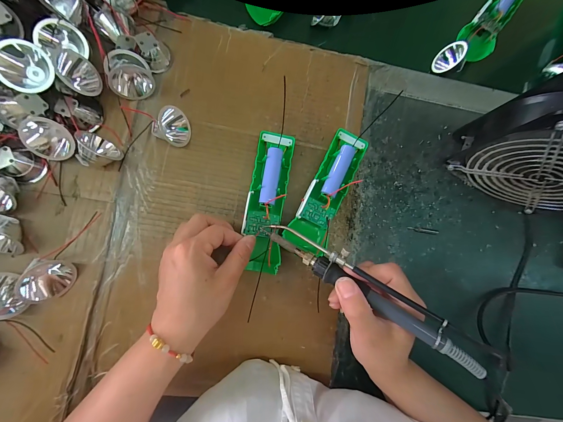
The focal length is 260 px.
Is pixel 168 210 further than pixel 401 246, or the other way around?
pixel 401 246

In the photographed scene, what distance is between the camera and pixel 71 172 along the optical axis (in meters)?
0.271

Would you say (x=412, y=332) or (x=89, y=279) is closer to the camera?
(x=412, y=332)

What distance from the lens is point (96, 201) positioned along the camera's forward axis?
0.272 meters

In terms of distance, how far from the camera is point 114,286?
27.2 centimetres

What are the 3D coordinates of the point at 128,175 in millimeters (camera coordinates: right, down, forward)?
(-170, -39, 283)

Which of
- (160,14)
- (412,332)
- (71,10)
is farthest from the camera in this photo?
(160,14)

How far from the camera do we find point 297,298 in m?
0.301

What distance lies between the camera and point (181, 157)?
29.7cm

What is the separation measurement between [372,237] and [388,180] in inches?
3.04

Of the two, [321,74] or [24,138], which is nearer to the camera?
[24,138]

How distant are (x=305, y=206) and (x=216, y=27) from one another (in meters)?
0.243

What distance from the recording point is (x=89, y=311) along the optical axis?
25.8cm

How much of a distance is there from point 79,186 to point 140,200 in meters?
0.061

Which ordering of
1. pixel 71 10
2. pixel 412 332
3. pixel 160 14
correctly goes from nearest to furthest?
pixel 412 332, pixel 71 10, pixel 160 14

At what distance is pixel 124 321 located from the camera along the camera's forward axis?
272 mm

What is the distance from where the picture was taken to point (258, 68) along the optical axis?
12.30 inches

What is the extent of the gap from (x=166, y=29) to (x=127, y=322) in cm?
33.4

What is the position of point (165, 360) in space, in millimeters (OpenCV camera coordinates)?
(-88, 114, 194)

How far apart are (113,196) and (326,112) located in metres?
0.264

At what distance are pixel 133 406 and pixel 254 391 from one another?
0.310 ft

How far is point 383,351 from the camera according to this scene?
0.215 metres

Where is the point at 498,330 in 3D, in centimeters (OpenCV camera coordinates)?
(27.1, 14.9, 31.9)
